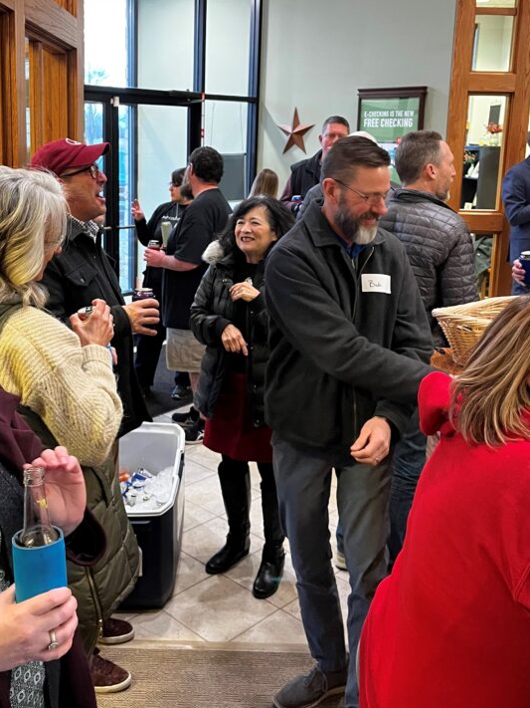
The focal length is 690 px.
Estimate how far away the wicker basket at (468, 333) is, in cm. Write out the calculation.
Edge pixels: (504, 296), (444, 369)
Physical size ≈ 29.8 cm
Size in pixels = √((504 − 444)² + (369 − 296)²) = 94 px
Distance = focal length × physical size / size in pixels = 690 × 29.8 / 94 = 218.7 cm
